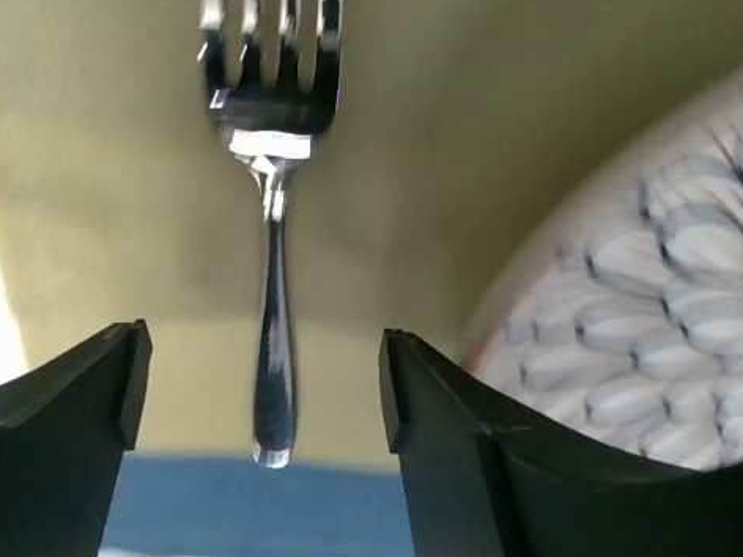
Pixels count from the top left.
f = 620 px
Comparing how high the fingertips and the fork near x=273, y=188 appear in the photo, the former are lower.
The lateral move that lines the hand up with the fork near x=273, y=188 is 0.1 inches to the right.
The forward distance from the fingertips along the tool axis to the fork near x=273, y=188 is 1.2 inches.
